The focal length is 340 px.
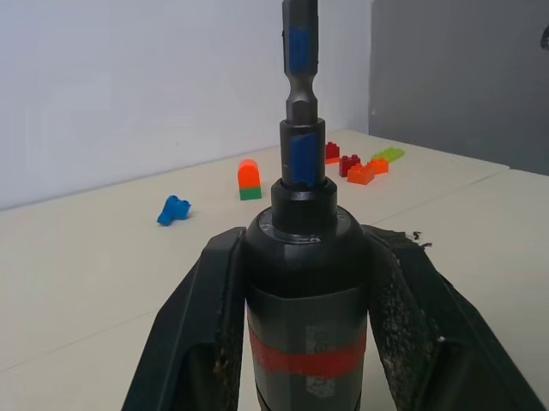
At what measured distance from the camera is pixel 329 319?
0.08 metres

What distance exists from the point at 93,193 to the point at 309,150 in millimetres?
600

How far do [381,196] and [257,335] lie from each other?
0.41 metres

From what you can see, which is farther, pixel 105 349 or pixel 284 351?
pixel 105 349

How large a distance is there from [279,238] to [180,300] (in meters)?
0.03

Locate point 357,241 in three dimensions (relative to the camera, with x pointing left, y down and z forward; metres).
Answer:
(-0.020, 0.008, 0.081)

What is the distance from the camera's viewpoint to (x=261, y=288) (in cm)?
8.1

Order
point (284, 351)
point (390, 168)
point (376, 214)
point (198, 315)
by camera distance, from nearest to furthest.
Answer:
1. point (198, 315)
2. point (284, 351)
3. point (376, 214)
4. point (390, 168)

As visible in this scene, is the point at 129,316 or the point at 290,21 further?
the point at 129,316

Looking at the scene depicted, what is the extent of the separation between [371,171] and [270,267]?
0.47 meters

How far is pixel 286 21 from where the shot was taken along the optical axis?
0.07 m

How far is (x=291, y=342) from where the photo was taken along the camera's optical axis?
0.270 feet

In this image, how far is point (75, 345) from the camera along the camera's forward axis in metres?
0.27

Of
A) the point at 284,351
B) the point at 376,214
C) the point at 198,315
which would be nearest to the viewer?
the point at 198,315

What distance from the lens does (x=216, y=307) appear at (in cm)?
6.3

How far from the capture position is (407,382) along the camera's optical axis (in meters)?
0.07

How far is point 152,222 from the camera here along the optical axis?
45.9 centimetres

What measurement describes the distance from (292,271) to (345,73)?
31.28 inches

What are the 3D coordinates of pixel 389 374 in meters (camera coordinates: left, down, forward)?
(-0.025, 0.037, 0.074)

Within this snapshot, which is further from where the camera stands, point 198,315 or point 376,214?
point 376,214

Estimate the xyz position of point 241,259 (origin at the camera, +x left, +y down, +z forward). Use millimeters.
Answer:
(8, 12, 81)

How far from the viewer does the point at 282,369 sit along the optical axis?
8.6 cm
